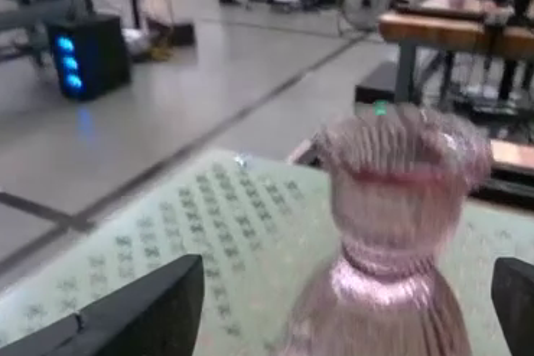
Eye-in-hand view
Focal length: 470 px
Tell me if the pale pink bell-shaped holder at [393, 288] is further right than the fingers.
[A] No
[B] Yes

[B] Yes

